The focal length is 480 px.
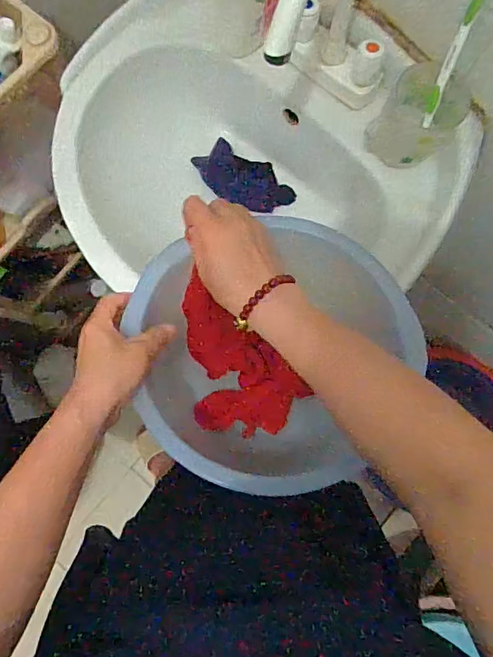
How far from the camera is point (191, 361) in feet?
1.792

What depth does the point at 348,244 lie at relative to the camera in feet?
1.592

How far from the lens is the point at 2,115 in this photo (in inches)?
27.76

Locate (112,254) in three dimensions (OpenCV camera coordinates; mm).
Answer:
(-172, -94, 606)

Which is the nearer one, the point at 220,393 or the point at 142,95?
the point at 220,393

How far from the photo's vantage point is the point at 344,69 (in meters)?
0.595

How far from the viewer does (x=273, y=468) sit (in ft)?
1.727

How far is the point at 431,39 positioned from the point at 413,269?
0.863ft

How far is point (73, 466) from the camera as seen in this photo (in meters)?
0.369

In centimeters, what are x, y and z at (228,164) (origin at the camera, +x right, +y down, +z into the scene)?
(-2.9, -26.0, 74.9)

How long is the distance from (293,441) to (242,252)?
22.6cm

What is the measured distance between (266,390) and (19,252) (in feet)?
1.819

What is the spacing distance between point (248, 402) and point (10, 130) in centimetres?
56.3

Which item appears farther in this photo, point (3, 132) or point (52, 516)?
point (3, 132)

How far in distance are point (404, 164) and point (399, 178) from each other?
0.017m

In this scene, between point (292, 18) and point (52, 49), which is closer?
point (292, 18)

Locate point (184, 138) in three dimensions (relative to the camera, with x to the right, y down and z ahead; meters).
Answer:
(-0.095, -0.291, 0.725)

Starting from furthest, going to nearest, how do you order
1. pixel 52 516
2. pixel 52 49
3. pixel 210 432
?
pixel 52 49
pixel 210 432
pixel 52 516

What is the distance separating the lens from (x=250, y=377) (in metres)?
0.546

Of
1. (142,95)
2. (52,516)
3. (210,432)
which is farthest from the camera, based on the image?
(142,95)

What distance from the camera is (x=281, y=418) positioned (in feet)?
1.754

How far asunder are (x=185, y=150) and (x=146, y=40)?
0.156 m

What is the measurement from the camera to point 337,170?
66.0 cm
